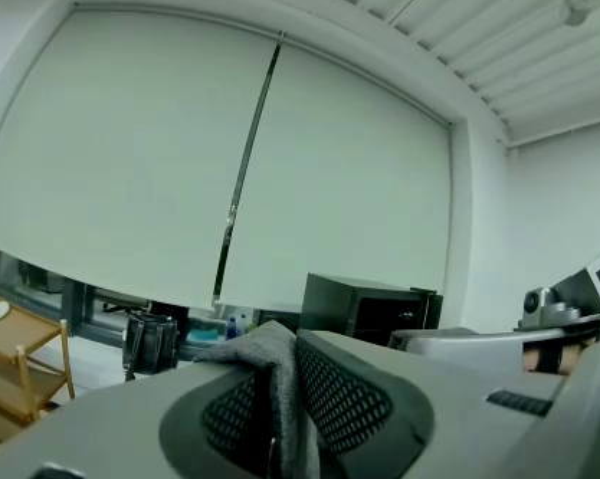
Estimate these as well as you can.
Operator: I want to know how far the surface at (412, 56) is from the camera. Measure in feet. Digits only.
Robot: 4.2
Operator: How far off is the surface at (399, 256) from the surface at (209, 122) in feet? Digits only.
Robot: 4.8
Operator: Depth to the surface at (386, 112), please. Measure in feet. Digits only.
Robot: 4.7
